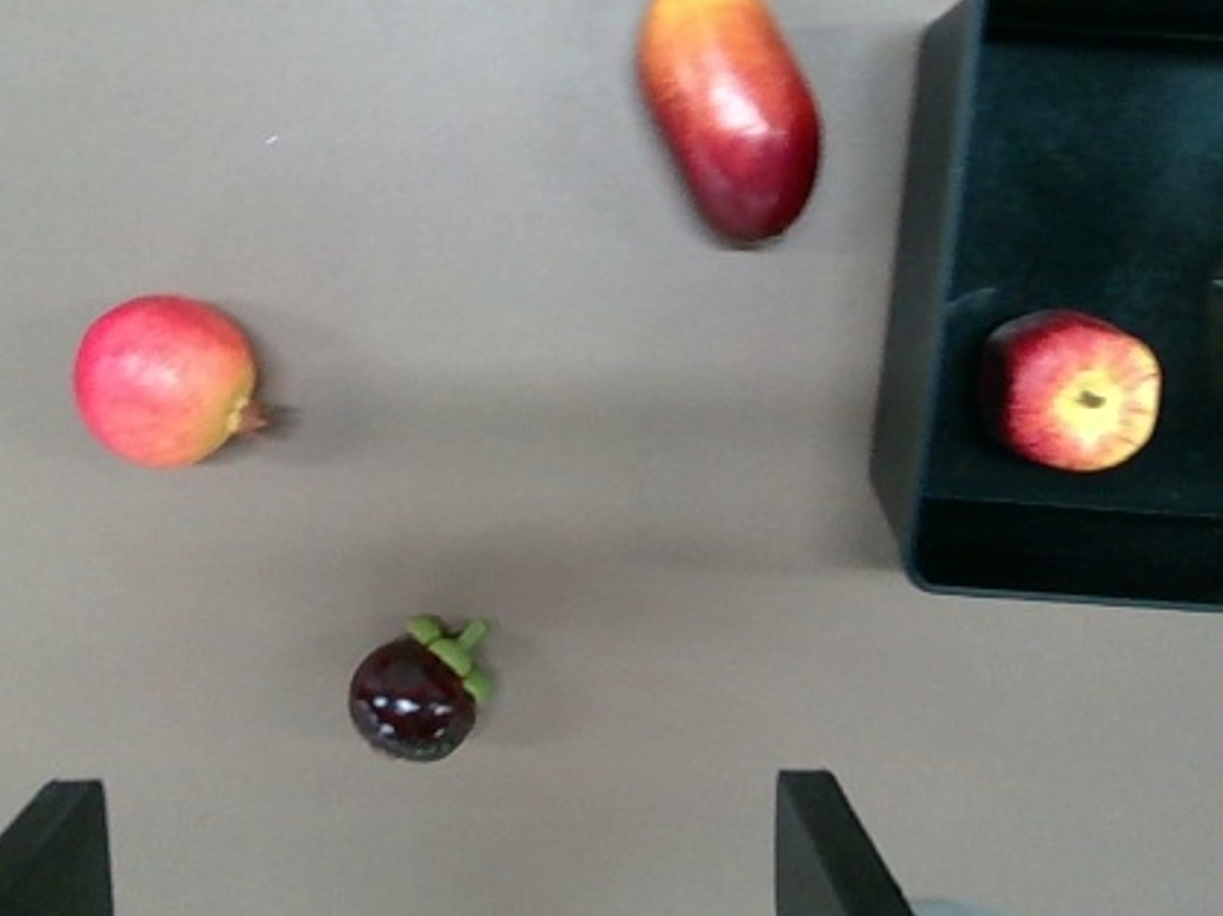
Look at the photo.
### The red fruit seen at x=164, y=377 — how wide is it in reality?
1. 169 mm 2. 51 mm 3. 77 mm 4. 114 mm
3

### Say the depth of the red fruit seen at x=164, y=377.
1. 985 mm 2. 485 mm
2

